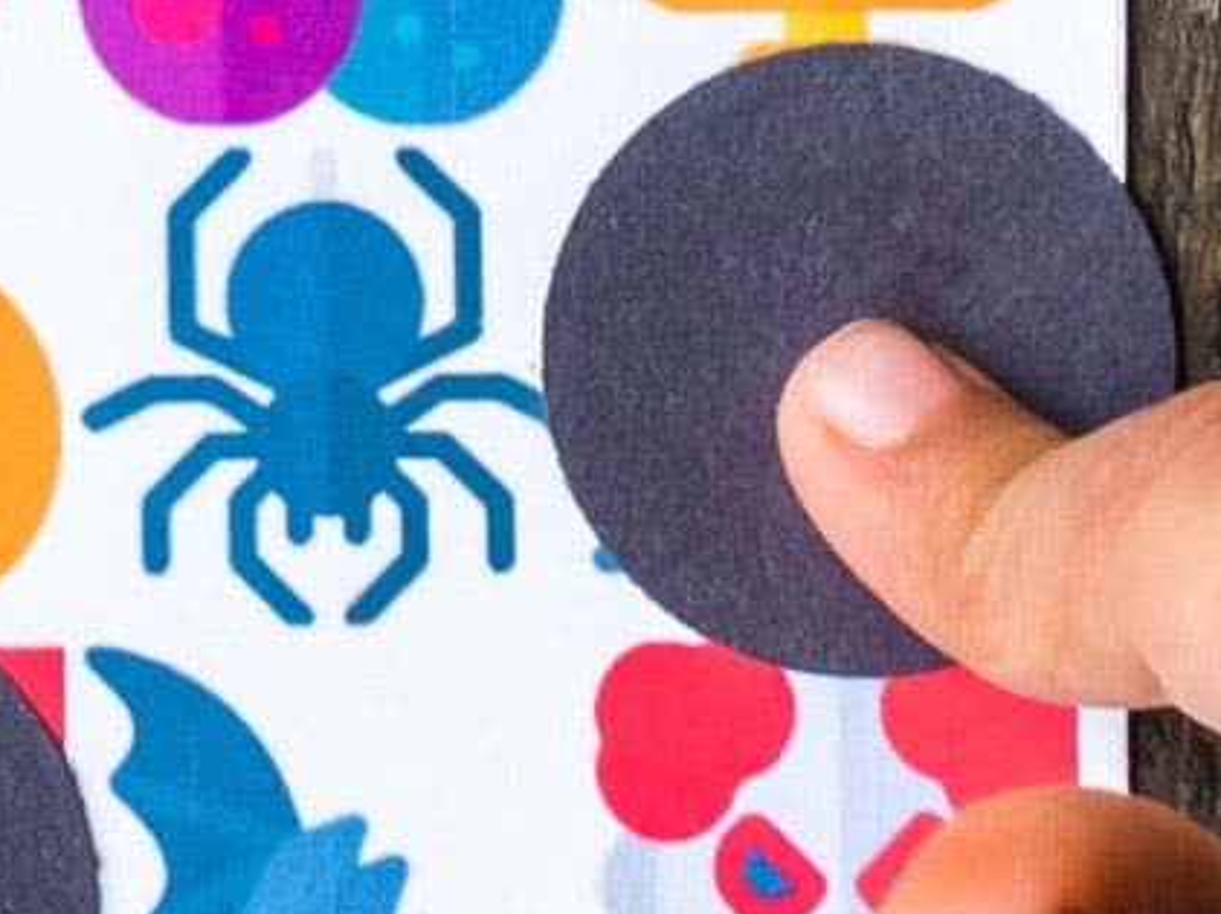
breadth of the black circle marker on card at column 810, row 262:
3.4 centimetres
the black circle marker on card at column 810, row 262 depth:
30.9 centimetres
